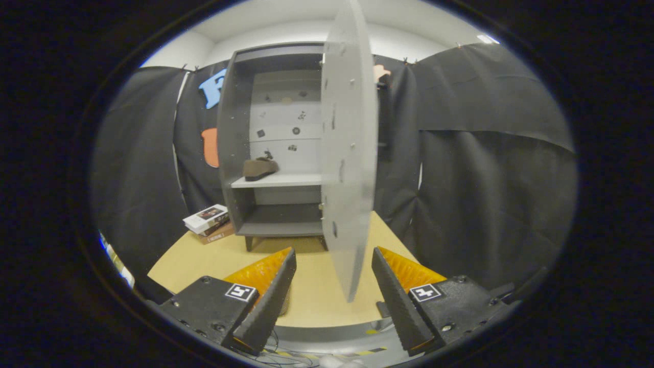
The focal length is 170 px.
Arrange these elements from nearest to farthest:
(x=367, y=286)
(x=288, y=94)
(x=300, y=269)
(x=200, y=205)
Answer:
(x=367, y=286)
(x=300, y=269)
(x=288, y=94)
(x=200, y=205)

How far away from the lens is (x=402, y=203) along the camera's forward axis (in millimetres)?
1253

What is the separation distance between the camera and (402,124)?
106.3 cm

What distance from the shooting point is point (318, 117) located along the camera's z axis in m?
0.75

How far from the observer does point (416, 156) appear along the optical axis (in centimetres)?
114.1

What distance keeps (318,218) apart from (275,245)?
0.830 ft

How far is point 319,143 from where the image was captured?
783mm

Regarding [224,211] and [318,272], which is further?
[224,211]

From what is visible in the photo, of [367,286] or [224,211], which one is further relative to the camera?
[224,211]

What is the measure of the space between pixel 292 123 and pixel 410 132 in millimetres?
852

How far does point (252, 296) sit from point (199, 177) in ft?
4.03

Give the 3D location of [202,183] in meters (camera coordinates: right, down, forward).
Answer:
(-0.915, -0.056, 0.909)

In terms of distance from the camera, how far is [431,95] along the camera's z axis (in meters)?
0.83

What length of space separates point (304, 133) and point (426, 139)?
0.85 m

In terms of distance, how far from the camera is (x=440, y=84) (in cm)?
70.9

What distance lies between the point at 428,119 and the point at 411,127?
0.537ft

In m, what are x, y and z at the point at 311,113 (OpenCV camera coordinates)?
(-0.103, -0.434, 0.735)

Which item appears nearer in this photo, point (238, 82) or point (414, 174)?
point (238, 82)

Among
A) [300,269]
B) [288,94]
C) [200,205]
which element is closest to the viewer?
[300,269]

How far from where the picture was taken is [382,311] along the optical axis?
0.32 m

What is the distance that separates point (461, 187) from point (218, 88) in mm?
1841

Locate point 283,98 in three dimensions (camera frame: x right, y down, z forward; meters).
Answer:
(-0.243, -0.520, 0.686)

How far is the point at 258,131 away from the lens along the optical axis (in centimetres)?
71.5
